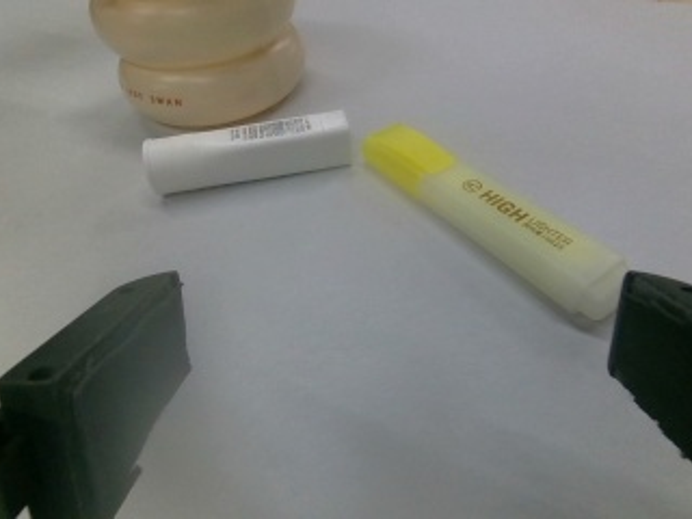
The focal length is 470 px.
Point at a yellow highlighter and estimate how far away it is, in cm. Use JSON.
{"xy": [496, 217], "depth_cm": 16.3}
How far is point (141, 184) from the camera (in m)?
0.217
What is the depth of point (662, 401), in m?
0.078
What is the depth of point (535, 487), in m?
0.114
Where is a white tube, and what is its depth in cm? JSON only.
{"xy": [247, 148], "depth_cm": 19.7}
